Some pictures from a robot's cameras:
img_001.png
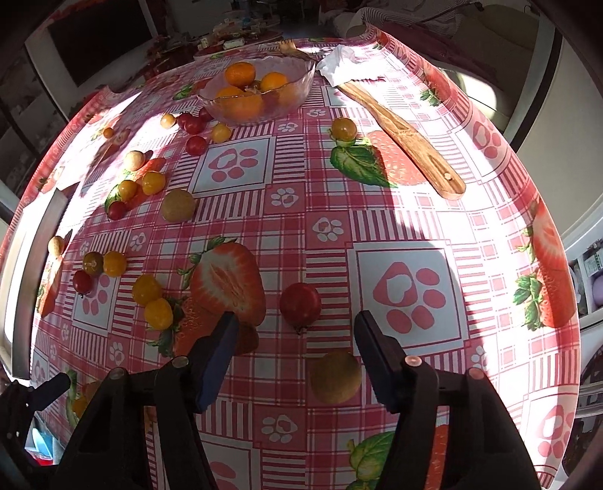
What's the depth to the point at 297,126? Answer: Maybe 20.3cm.
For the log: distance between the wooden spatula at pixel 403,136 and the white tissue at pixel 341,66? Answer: 14.3cm
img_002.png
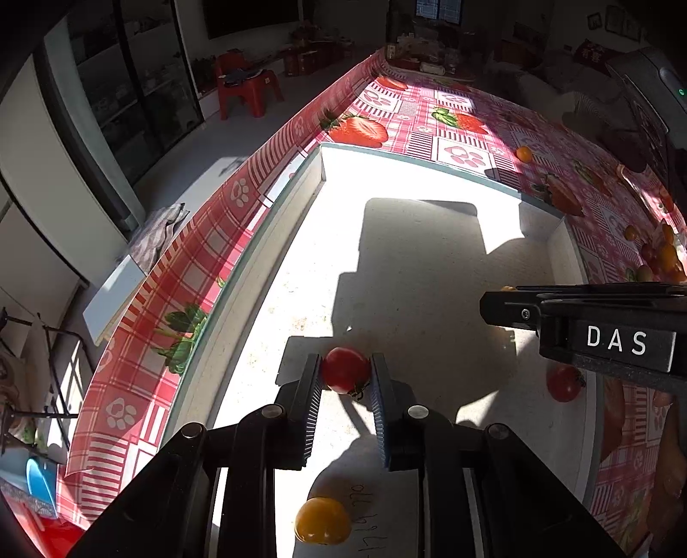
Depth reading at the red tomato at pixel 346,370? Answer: 11.0cm from the camera.
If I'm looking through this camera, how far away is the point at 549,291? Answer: That's 9.9cm.
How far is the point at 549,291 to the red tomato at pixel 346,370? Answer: About 10.3cm.
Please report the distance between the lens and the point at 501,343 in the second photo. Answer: The camera is 13.5cm from the point at 501,343 in the second photo.
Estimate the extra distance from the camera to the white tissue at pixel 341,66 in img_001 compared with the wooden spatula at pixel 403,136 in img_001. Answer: That's about 4.3cm.
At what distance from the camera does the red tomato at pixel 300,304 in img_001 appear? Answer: Somewhere near 11.5cm.
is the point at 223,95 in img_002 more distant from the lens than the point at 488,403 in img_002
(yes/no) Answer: yes
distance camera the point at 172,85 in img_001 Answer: About 34.4cm.
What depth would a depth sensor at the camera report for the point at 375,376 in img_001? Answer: Maybe 8.1cm.
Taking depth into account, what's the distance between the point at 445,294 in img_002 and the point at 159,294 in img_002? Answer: My estimate is 15.8cm.
